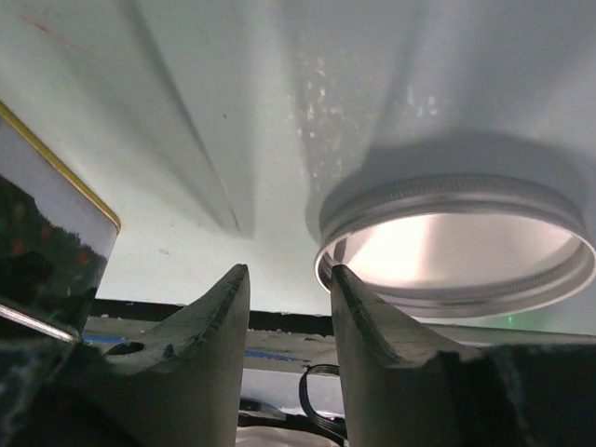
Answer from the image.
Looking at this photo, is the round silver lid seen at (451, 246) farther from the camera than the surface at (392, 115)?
yes
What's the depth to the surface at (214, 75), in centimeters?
I'd estimate 8.5 cm.
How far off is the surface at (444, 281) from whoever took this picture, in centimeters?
Depth: 15.6 cm.
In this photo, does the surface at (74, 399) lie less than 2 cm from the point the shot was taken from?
no
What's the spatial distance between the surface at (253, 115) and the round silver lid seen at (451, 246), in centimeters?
That's roughly 7.8 cm.
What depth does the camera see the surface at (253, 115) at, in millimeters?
94 mm or so.
